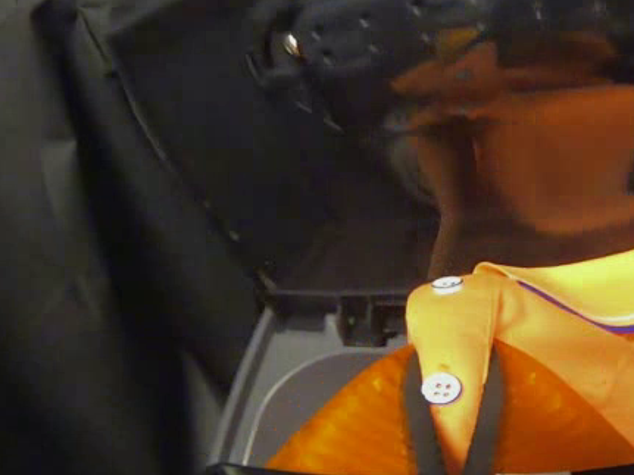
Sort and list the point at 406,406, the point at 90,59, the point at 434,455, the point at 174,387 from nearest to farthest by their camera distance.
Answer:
the point at 434,455 < the point at 406,406 < the point at 90,59 < the point at 174,387

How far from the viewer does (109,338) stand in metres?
0.721

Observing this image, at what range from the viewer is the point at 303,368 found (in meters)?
0.330

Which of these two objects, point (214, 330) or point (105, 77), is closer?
point (105, 77)

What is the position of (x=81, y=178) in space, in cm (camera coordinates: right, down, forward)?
(-37.0, -8.2, 68.0)

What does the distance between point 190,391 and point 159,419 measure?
0.314 feet

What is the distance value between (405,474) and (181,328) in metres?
0.831

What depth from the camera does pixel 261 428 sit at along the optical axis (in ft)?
1.018

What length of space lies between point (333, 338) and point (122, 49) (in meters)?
0.252

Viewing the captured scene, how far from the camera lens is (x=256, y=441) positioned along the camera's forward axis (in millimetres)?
303

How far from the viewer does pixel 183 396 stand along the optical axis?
32.43 inches

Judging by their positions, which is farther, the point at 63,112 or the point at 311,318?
the point at 63,112

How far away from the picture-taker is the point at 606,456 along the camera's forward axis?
0.076 metres

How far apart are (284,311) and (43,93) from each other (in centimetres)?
53.9

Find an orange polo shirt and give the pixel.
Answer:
(574,343)

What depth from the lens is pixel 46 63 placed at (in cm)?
60.1

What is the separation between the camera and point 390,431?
102mm

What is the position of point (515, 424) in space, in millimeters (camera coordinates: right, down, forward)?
(41, 51, 96)
